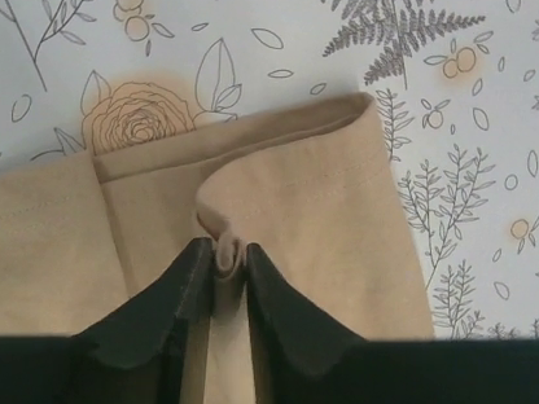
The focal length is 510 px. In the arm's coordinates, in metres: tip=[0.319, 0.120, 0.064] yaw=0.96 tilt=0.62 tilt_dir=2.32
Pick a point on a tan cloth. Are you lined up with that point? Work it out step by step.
Tan cloth: at (30, 251)
Spot straight below the gripper: (213, 221)
Error right in the picture ≈ -0.067 m
Error up in the picture ≈ -0.015 m
Picture right, in the arm's axes = (cos(yaw), sin(yaw)) = (cos(0.96), sin(0.96)) = (0.574, 0.819)
Picture up, in the arm's axes = (-sin(yaw), cos(yaw)) = (-0.819, 0.574)
Move = error right × picture right + error up × picture up = -0.067 × (0.574, 0.819) + (-0.015) × (-0.819, 0.574) = (-0.026, -0.063) m
Goal = tip + move = (0.319, 0.120) + (-0.026, -0.063) = (0.293, 0.057) m
Distance to move = √((-0.026)² + (-0.063)²) = 0.068 m
Lined up (within 0.02 m)? 0.068 ≥ 0.02, so no
